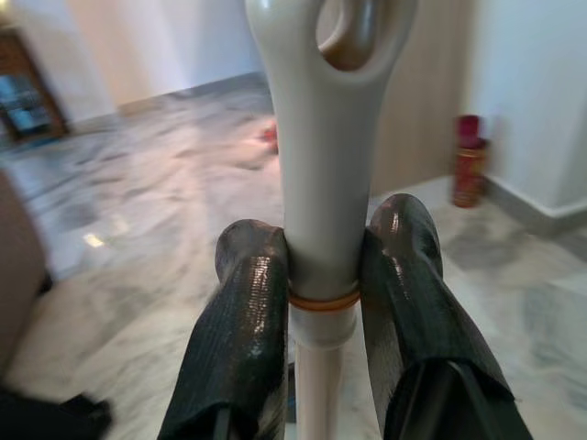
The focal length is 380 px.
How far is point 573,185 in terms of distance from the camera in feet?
3.431

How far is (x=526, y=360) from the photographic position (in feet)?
2.878

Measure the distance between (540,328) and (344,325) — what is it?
1030 millimetres

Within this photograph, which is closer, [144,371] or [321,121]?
[321,121]

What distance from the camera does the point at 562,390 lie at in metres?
0.842

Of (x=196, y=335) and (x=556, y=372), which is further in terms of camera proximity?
(x=556, y=372)

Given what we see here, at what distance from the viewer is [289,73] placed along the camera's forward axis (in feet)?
0.208

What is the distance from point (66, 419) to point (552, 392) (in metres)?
1.092

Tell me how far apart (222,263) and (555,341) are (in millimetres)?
1062

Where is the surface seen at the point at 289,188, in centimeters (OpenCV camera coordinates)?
(-0.2, -0.7, 8.1)

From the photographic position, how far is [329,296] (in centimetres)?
9.5

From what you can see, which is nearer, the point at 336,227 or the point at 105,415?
the point at 336,227

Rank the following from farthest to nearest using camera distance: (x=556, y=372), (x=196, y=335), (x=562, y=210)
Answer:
(x=562, y=210)
(x=556, y=372)
(x=196, y=335)

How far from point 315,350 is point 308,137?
6.9 centimetres

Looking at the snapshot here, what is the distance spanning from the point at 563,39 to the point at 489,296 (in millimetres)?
663

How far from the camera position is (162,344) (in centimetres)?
103.6

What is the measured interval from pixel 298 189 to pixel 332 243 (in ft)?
0.052

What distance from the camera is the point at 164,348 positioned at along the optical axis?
40.33 inches

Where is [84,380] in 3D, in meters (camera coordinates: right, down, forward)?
(-0.562, 0.427, 0.984)

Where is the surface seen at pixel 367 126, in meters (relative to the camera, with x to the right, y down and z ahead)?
(0.013, -0.018, 0.071)

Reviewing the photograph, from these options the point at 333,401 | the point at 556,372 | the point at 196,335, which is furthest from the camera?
the point at 556,372

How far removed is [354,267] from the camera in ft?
0.304

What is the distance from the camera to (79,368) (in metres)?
1.017
